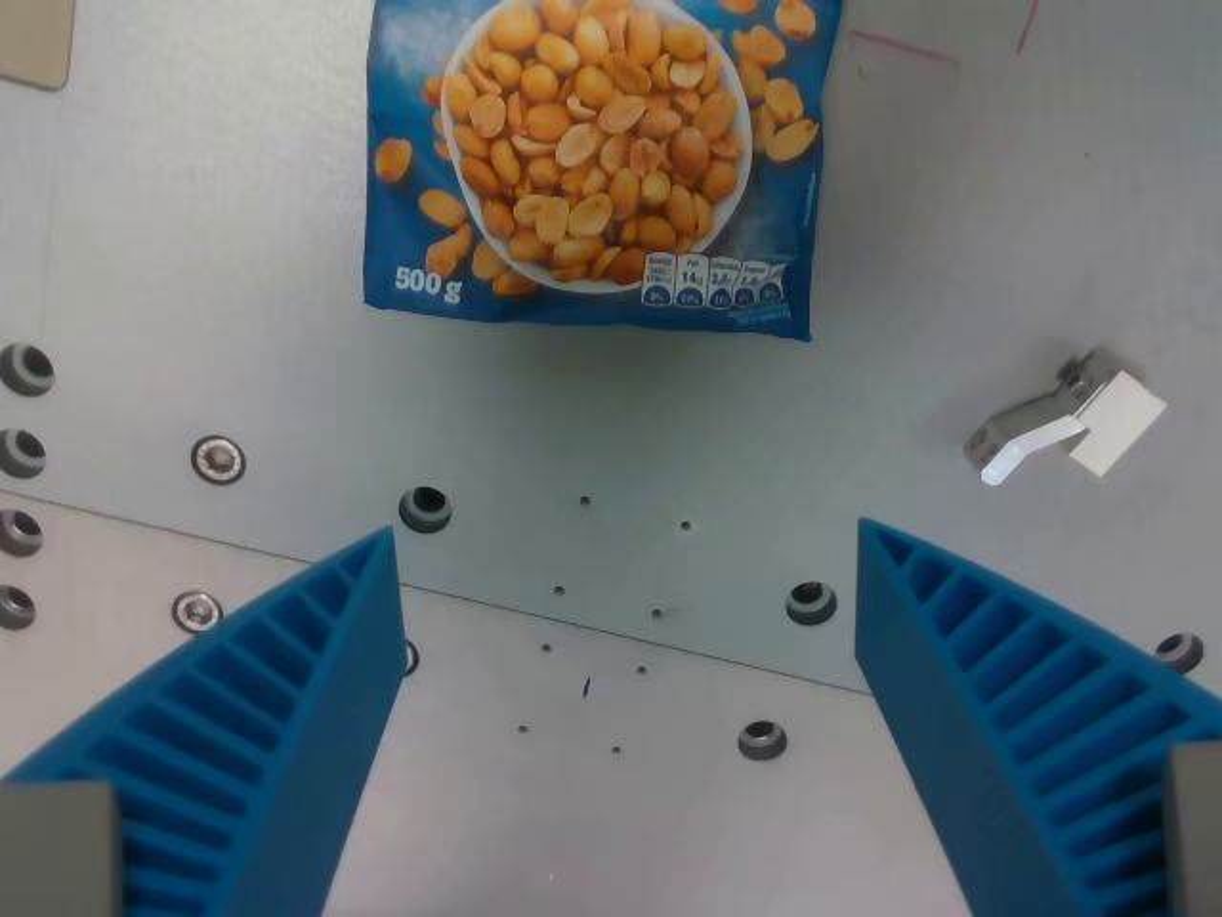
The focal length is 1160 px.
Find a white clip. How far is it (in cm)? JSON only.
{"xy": [1062, 425], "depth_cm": 37.7}
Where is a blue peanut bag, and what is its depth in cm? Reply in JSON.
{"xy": [596, 153], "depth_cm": 32.9}
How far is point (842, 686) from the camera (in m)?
0.442
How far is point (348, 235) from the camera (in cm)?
36.6
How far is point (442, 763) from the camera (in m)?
0.455
